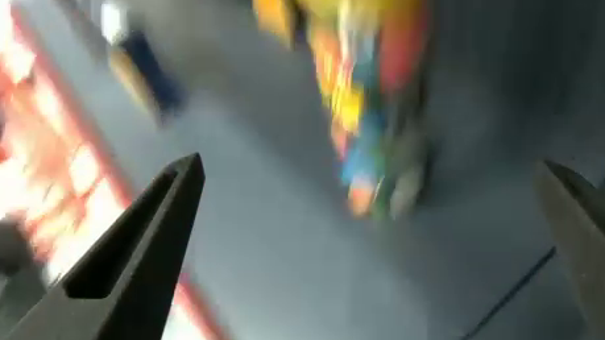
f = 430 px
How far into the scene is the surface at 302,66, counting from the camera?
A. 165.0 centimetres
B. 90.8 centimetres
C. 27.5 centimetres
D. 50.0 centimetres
D
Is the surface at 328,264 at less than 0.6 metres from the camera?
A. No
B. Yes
B
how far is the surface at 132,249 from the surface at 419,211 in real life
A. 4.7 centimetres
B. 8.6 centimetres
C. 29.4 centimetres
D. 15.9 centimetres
C
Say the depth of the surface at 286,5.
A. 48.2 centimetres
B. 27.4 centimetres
A
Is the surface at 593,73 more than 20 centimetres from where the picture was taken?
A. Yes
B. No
A
